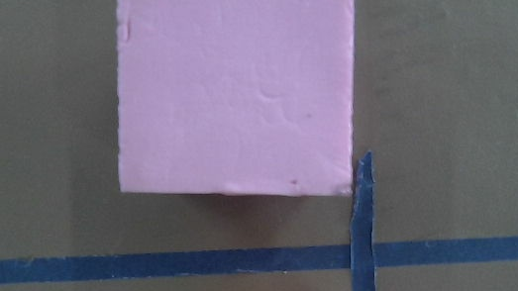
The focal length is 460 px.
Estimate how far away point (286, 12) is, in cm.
11.8
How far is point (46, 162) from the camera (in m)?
0.179
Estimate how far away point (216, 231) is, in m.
0.180
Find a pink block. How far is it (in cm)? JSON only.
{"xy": [235, 88], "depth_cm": 11.9}
